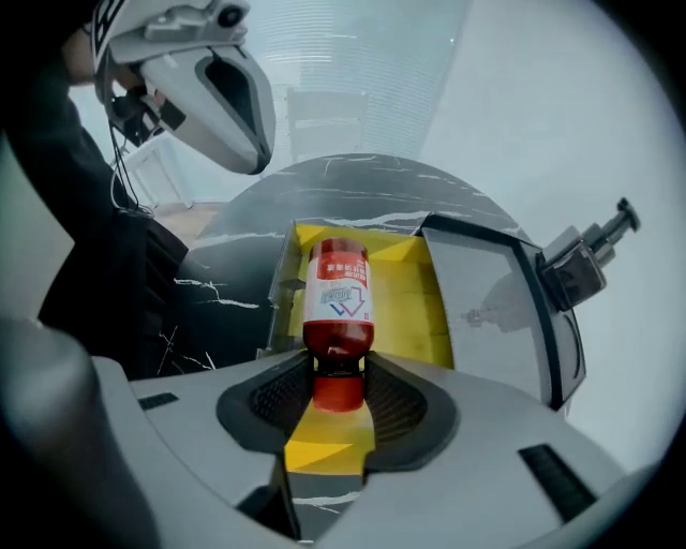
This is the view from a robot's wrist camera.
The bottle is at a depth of 97 millimeters.
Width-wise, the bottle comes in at 45 millimeters.
